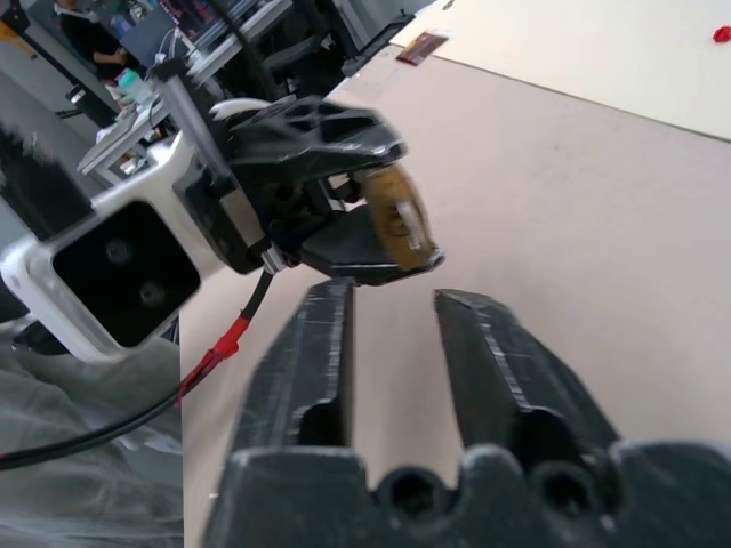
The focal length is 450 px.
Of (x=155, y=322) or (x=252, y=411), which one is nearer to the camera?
(x=252, y=411)

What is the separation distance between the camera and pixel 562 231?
0.26 metres

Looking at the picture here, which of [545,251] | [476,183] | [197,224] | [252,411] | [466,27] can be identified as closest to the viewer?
[252,411]

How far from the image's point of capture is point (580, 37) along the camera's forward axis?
15.14 inches

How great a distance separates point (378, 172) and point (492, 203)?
0.686 ft

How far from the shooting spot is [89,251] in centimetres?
14.1

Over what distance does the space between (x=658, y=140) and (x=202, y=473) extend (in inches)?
14.06

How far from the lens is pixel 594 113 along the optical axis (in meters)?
0.31

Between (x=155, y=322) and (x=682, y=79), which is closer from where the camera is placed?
(x=155, y=322)

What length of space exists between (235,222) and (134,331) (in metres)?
0.05

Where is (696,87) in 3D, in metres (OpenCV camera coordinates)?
(0.207, -0.112, 0.277)

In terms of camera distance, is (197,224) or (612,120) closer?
(197,224)

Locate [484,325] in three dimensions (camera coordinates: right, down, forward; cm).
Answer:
(2.2, 1.0, 7.8)

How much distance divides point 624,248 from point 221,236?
199 millimetres

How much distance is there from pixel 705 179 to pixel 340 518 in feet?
0.87

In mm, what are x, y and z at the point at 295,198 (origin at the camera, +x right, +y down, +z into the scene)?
(-24, -27, 167)

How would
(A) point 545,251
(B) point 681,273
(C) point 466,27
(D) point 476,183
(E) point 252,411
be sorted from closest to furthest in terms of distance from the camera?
(E) point 252,411 < (B) point 681,273 < (A) point 545,251 < (D) point 476,183 < (C) point 466,27

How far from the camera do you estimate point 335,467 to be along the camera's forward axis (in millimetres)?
57

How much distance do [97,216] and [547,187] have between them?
254 millimetres

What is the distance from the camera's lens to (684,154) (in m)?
0.25

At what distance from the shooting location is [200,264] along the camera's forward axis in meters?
0.17

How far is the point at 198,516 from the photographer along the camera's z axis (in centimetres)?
28.3

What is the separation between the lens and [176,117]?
0.14 meters
